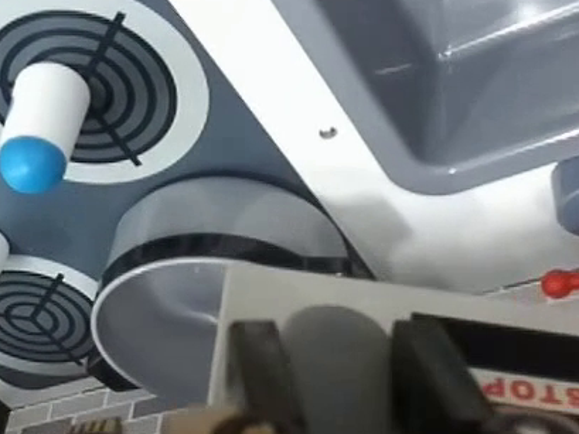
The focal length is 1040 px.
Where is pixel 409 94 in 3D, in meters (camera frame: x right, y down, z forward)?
(0.054, -0.056, 0.494)

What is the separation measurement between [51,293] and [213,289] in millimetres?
97

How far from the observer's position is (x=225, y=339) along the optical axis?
6.50 inches

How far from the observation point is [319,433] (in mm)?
154

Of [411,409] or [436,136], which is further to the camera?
[436,136]

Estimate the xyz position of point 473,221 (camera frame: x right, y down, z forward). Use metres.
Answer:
(0.086, 0.003, 0.514)

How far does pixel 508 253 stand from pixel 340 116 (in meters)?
0.120

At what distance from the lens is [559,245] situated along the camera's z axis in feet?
1.706

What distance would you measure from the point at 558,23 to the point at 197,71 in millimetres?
168

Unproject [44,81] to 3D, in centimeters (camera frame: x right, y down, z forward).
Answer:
(-10.9, -6.0, 45.4)

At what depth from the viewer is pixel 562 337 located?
18.8 cm

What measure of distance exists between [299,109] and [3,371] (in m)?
0.297

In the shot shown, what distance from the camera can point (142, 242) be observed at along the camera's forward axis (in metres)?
0.479

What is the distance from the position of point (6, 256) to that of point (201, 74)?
6.63 inches

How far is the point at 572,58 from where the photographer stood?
19.09 inches

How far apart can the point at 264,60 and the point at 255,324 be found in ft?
0.993

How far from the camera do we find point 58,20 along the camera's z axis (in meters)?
0.444

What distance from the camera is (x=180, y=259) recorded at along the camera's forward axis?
0.457 metres

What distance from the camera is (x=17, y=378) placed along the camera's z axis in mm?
653
